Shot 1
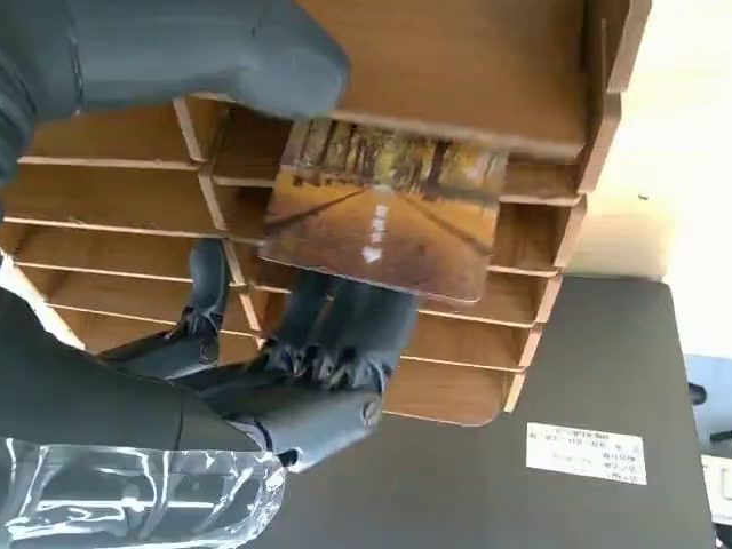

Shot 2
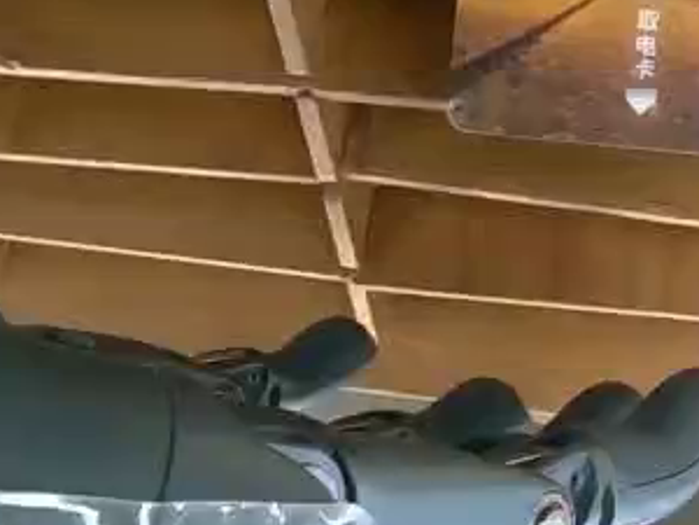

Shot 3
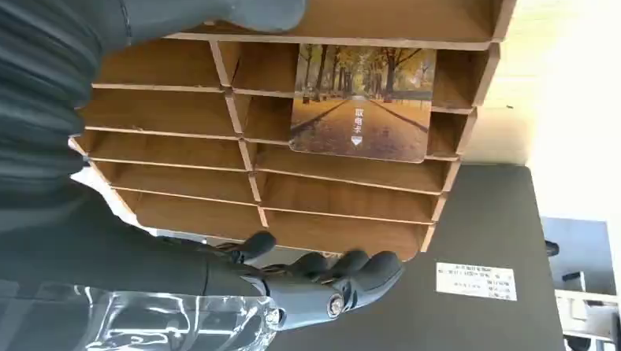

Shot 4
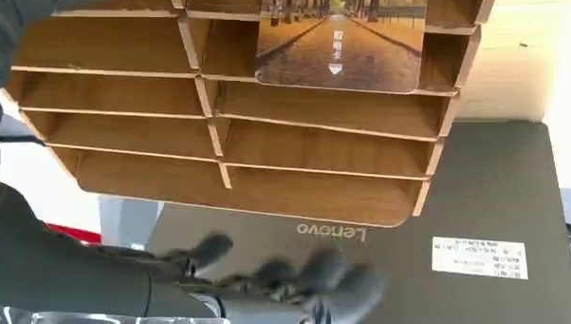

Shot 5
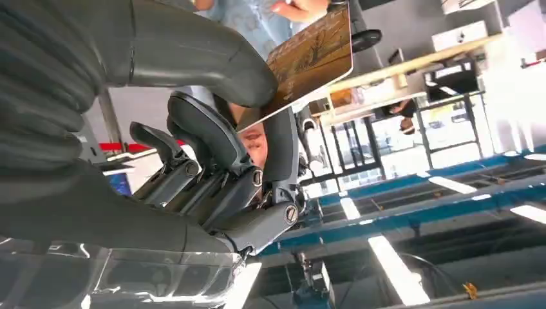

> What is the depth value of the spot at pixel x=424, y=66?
Seen from the camera, the spot at pixel x=424, y=66 lies at a depth of 282.6 centimetres.
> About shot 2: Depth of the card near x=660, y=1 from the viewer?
The z-distance from the camera to the card near x=660, y=1 is 12.8 centimetres.
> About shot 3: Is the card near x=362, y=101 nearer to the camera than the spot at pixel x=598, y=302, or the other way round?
Comparing the spot at pixel x=598, y=302 with the card near x=362, y=101, the nearer to the camera is the card near x=362, y=101.
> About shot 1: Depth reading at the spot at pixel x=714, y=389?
The distance from the camera to the spot at pixel x=714, y=389 is 266.1 centimetres.
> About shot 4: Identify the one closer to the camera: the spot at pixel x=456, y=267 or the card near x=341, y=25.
Between the card near x=341, y=25 and the spot at pixel x=456, y=267, the nearer to the camera turns out to be the card near x=341, y=25.
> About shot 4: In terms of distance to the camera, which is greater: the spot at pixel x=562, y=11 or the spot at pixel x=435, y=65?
Comparing the spot at pixel x=435, y=65 and the spot at pixel x=562, y=11, the more distant object is the spot at pixel x=562, y=11.
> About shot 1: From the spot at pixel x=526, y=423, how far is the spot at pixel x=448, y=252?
Straight-line distance, the spot at pixel x=526, y=423 to the spot at pixel x=448, y=252: 23.6 centimetres.
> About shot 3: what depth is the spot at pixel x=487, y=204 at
The scene depth at the spot at pixel x=487, y=204 is 35.1 centimetres.
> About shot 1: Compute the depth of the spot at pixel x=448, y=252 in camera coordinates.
From where the picture was taken, the spot at pixel x=448, y=252 is about 12.8 centimetres away.
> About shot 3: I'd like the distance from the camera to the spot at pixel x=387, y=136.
By my estimate, the spot at pixel x=387, y=136 is 13.0 centimetres from the camera.
